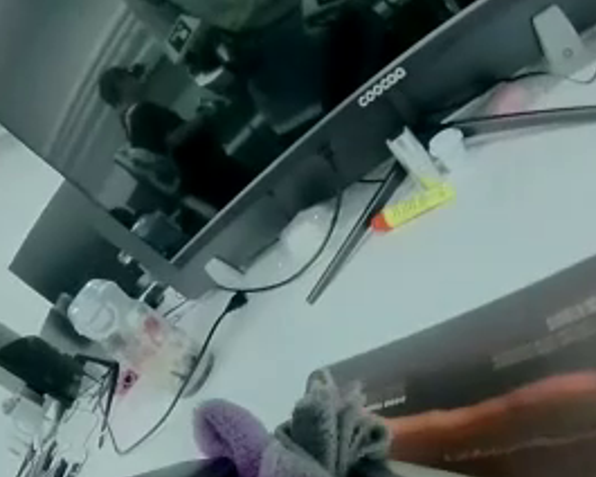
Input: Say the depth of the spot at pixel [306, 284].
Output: The camera is 37.5 centimetres from the spot at pixel [306, 284].
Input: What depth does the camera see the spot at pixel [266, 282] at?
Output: Roughly 46.9 centimetres from the viewpoint.
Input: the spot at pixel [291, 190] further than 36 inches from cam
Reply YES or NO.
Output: NO
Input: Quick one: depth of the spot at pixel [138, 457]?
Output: 37.6 centimetres.
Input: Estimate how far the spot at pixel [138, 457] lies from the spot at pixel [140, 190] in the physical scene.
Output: Looks like 35.1 centimetres.
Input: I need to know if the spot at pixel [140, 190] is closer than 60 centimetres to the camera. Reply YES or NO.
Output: YES
